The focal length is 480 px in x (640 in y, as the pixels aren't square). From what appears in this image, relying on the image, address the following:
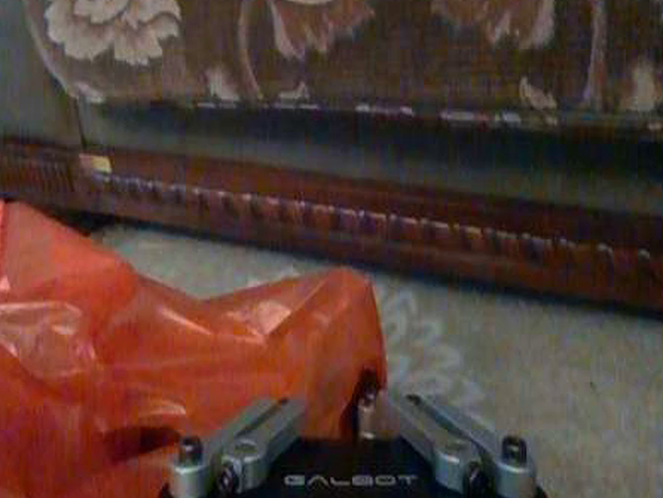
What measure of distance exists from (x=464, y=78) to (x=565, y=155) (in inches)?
6.75

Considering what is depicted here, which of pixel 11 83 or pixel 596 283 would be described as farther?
pixel 11 83

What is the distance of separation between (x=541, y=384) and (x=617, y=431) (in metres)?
0.086

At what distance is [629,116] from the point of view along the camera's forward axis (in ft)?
1.365

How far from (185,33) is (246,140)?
165mm

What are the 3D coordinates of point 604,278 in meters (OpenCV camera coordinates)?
(0.316, 0.025, 0.576)

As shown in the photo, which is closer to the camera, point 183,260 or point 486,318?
point 486,318

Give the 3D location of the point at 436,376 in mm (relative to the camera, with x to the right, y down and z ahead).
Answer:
(134, 123, 635)

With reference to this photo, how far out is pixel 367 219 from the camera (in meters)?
0.636

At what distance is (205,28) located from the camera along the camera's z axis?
0.494 metres

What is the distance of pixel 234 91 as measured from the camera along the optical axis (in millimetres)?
518

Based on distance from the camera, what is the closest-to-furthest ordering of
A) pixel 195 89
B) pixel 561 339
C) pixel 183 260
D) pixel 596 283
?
pixel 195 89 < pixel 596 283 < pixel 561 339 < pixel 183 260

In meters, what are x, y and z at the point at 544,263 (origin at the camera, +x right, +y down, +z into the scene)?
(0.253, 0.013, 0.589)

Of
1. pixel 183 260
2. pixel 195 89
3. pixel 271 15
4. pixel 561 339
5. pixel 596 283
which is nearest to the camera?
pixel 271 15

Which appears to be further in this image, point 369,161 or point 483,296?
point 483,296

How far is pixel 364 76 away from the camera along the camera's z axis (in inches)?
18.43

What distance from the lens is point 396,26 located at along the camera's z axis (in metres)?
0.443

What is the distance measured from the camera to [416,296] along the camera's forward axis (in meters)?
0.731

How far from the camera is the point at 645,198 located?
539 millimetres

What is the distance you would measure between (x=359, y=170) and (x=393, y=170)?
4.4 cm

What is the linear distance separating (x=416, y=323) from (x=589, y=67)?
0.357 metres

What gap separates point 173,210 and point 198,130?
0.374ft

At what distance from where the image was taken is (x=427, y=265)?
0.636 metres
